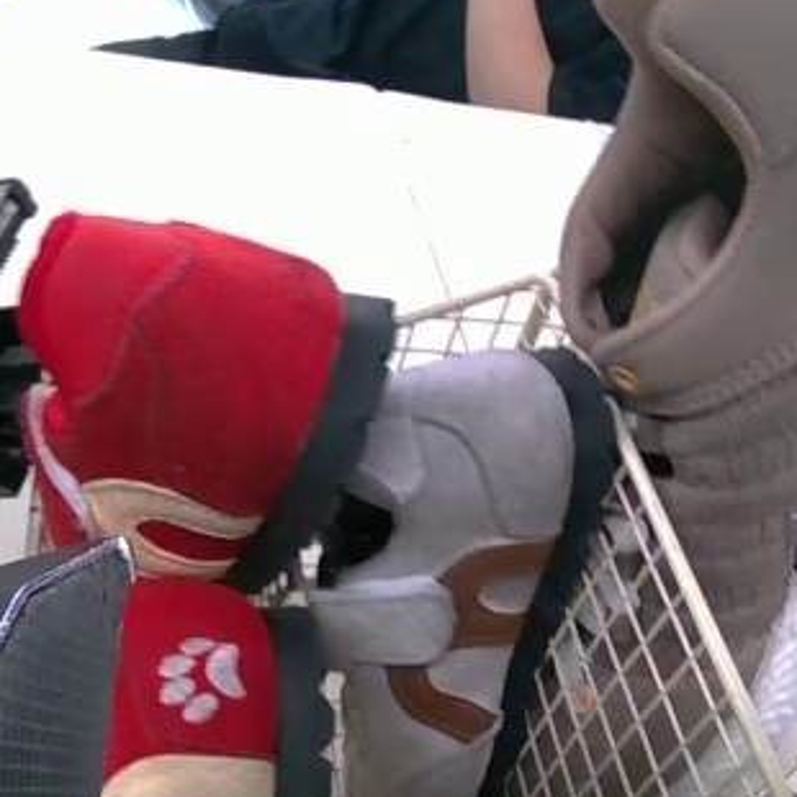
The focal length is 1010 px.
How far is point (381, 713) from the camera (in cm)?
25.0
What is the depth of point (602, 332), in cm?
23.5
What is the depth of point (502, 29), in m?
0.848
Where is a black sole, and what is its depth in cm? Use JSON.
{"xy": [307, 502], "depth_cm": 19.2}
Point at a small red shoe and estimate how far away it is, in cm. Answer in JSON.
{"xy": [212, 361], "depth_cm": 17.7}
